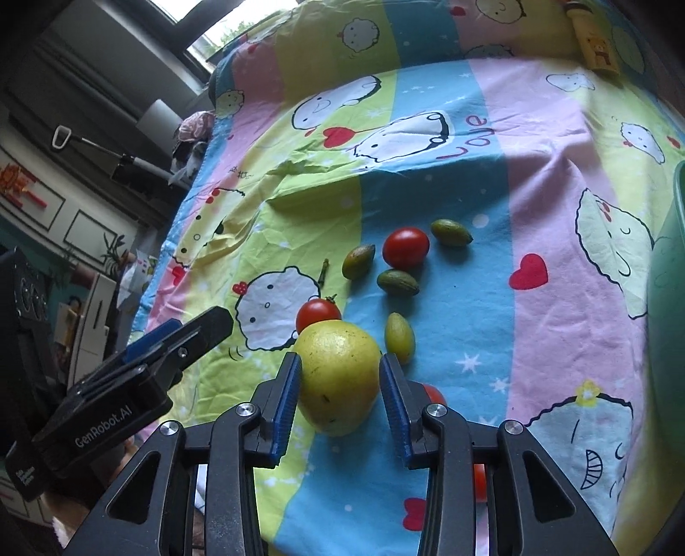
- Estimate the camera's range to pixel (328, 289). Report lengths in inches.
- 8.3 in
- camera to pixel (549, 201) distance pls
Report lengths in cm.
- 13.0 cm
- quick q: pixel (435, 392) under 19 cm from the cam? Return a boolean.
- True
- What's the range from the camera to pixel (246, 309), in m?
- 0.217 m
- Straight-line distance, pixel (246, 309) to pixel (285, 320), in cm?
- 3.6 cm
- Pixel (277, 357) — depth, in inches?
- 8.0 in
